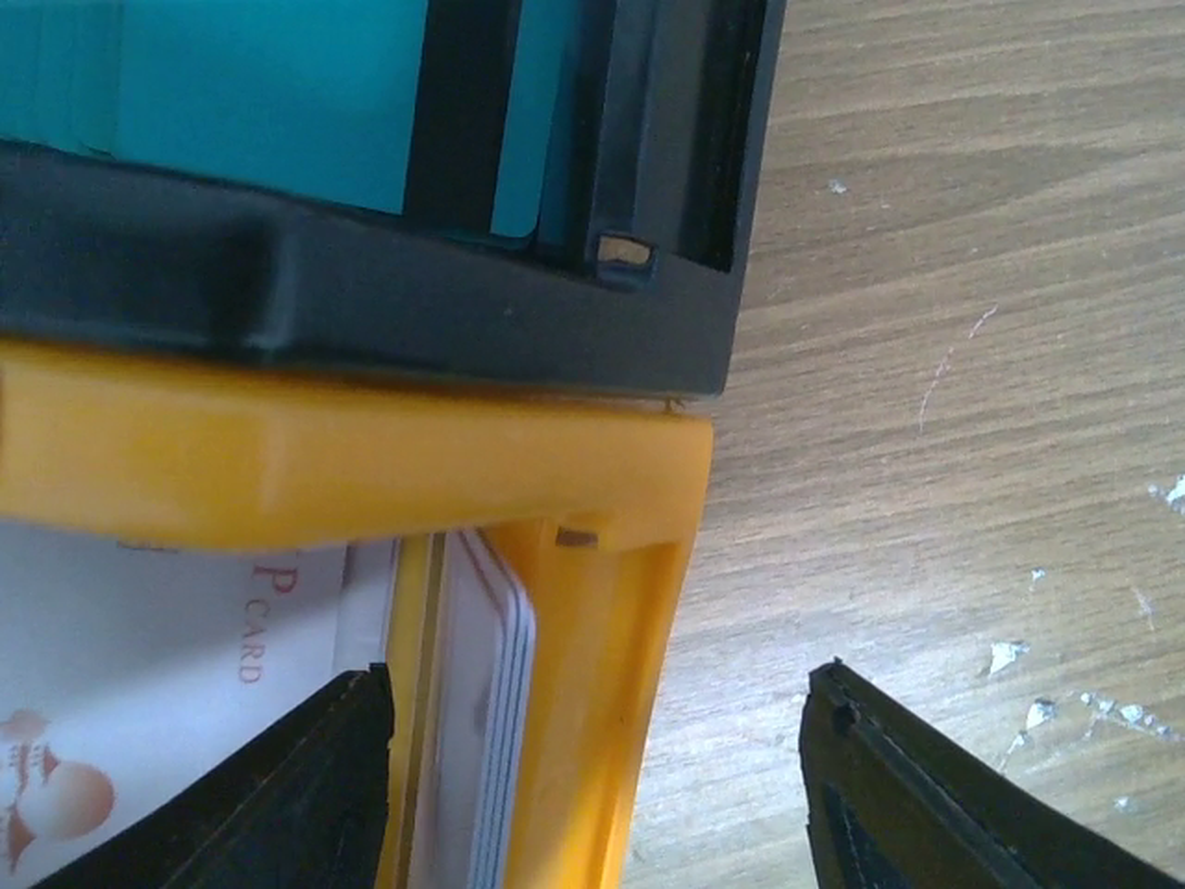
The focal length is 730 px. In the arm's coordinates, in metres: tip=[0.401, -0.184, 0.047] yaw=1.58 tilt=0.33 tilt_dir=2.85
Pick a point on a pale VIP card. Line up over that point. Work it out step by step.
Pale VIP card: pixel (150, 658)
Spot straight below the gripper: (595, 712)
Offset right in the picture ~ -0.065 m
Offset up in the picture ~ 0.002 m
Picture right, in the arm's axes = (cos(yaw), sin(yaw)) = (cos(1.58), sin(1.58)) = (-0.009, 1.000)
Picture up, in the arm's axes = (-sin(yaw), cos(yaw)) = (-1.000, -0.009)
Move = offset right * picture right + offset up * picture up = -0.065 * (-0.009, 1.000) + 0.002 * (-1.000, -0.009) = (-0.001, -0.065) m
New position = tip + move = (0.401, -0.184) + (-0.001, -0.065) = (0.400, -0.249) m
Length of the move = sqrt((-0.001)**2 + (-0.065)**2) = 0.065 m
Lined up before moving (within 0.02 m)? 0.065 >= 0.02, so no
